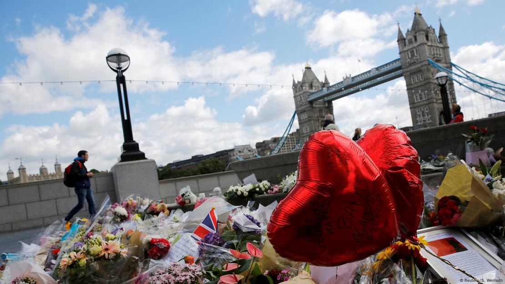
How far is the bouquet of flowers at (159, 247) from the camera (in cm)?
213.9
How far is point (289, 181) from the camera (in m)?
4.703
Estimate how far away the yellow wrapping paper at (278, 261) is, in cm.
180.7
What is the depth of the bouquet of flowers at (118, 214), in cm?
415.6
